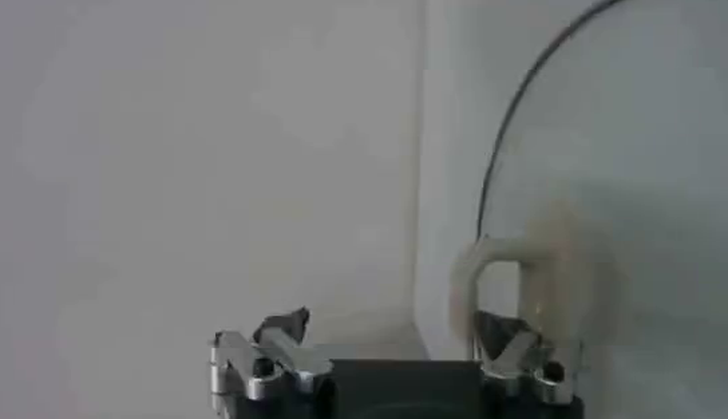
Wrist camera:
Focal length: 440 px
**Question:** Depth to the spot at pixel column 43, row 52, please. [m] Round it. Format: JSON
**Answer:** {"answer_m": 0.48}

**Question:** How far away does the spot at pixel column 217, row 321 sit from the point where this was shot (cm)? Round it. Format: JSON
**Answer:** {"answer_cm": 60}

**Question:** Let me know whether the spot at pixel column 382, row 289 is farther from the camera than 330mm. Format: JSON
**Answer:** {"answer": true}

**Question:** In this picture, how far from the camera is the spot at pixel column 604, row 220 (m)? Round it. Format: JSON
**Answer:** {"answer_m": 0.21}

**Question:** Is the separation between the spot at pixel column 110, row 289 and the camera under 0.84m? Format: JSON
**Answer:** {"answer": true}

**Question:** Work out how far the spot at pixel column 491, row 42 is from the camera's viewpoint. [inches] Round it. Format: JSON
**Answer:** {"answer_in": 13}

